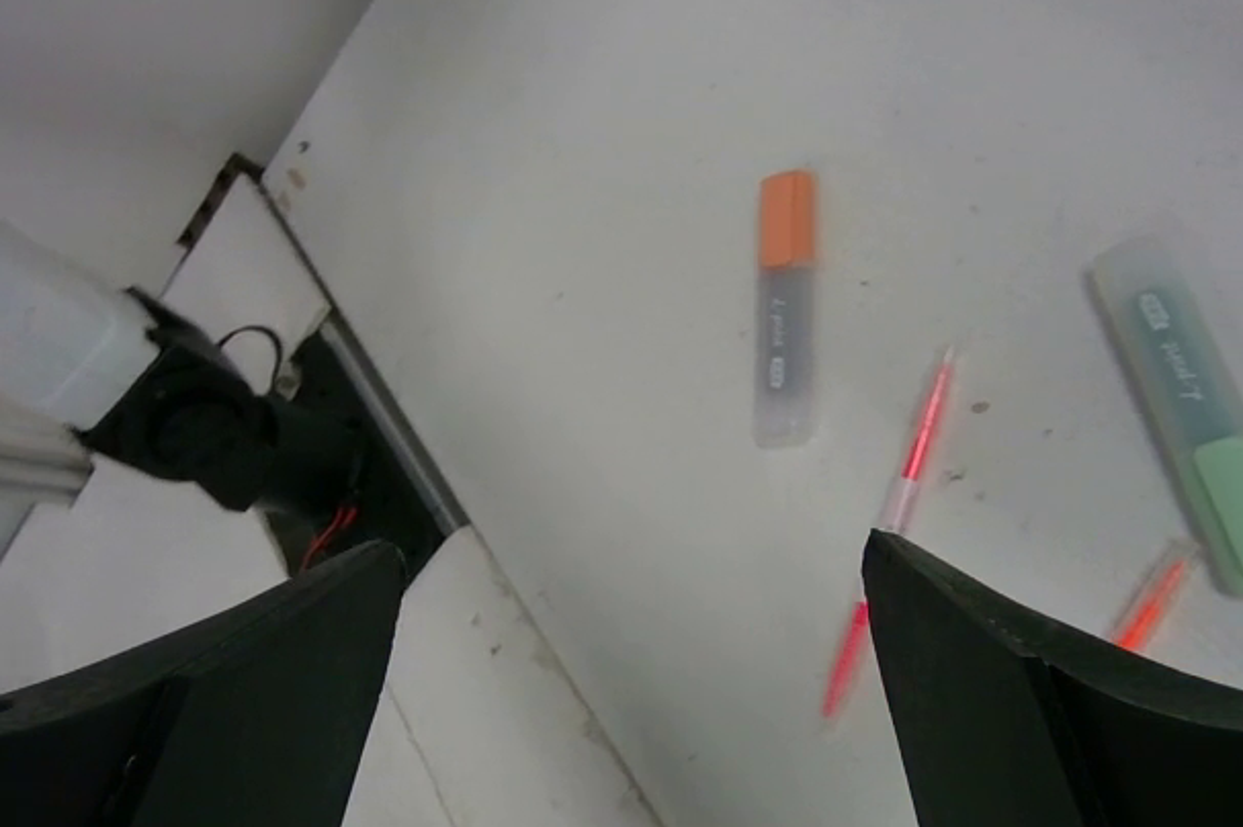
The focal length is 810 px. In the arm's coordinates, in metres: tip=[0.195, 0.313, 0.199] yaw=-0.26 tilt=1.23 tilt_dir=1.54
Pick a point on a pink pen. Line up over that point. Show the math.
Pink pen: at (848, 676)
Spot straight below the gripper: (907, 622)
Gap right in the image ≈ -0.024 m
Gap up in the image ≈ -0.019 m
Image right, in the arm's axes = (cos(yaw), sin(yaw)) = (cos(-0.26), sin(-0.26)) = (0.966, -0.257)
Image up, in the arm's axes = (-sin(yaw), cos(yaw)) = (0.257, 0.966)
Move = gap right × image right + gap up × image up = -0.024 × (0.966, -0.257) + (-0.019) × (0.257, 0.966) = (-0.028, -0.012) m
Target = tip + move = (0.195, 0.313) + (-0.028, -0.012) = (0.167, 0.301) m
Distance to move = √((-0.028)² + (-0.012)²) = 0.030 m
Lined up to begin with (within 0.02 m)? 0.030 ≥ 0.02, so no
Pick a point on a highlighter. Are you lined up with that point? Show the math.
Highlighter: at (1231, 486)
Spot straight below the gripper: (907, 622)
Gap right in the image ≈ 0.103 m
Gap up in the image ≈ 0.033 m
Image right, in the arm's axes = (cos(yaw), sin(yaw)) = (cos(-0.26), sin(-0.26)) = (0.966, -0.257)
Image up, in the arm's axes = (-sin(yaw), cos(yaw)) = (0.257, 0.966)
Move = gap right × image right + gap up × image up = 0.103 × (0.966, -0.257) + 0.033 × (0.257, 0.966) = (0.108, 0.005) m
Target = tip + move = (0.195, 0.313) + (0.108, 0.005) = (0.303, 0.318) m
Distance to move = √(0.108² + 0.005²) = 0.108 m
Lined up (within 0.02 m)? 0.108 ≥ 0.02, so no
